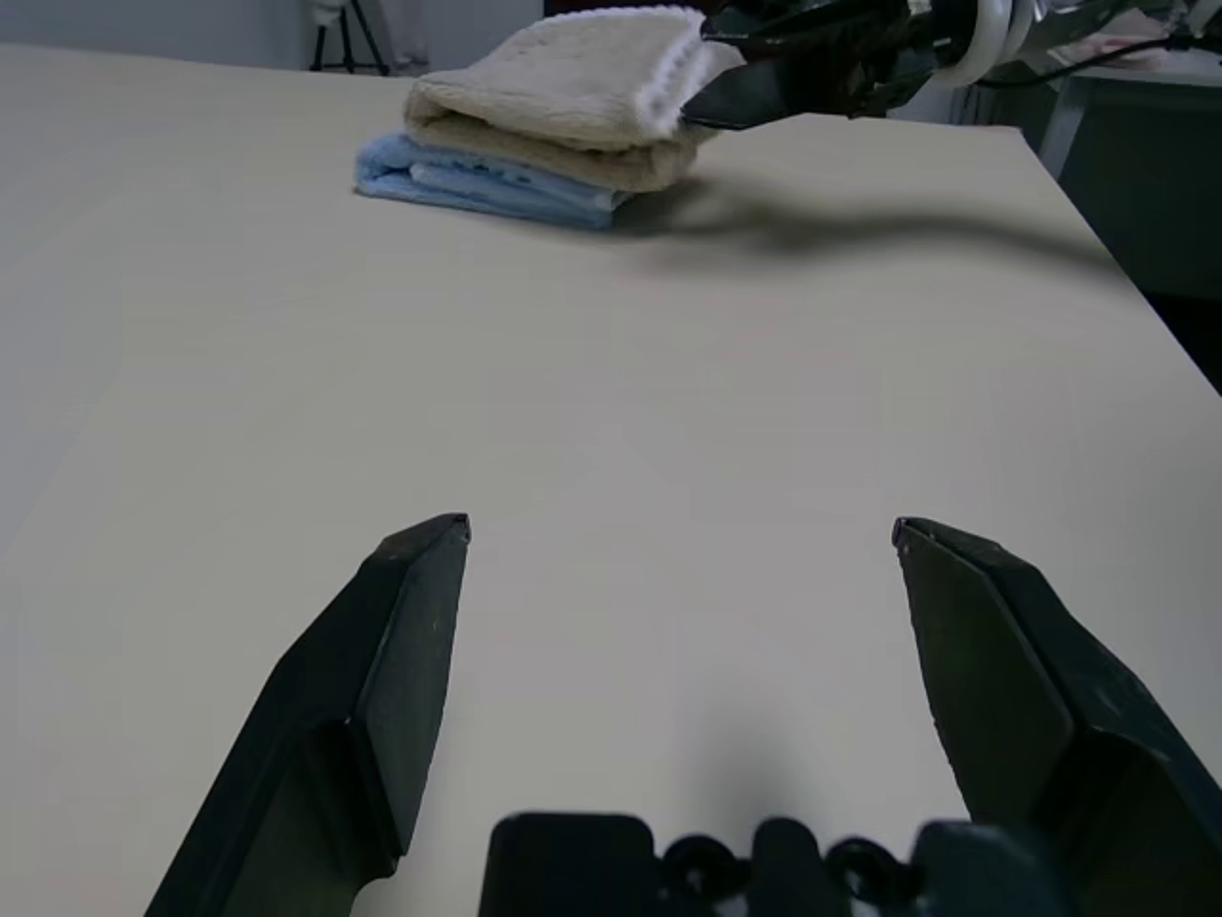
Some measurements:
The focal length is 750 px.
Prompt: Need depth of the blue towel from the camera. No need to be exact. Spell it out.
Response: nineteen inches

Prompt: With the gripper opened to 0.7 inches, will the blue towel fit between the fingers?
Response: no

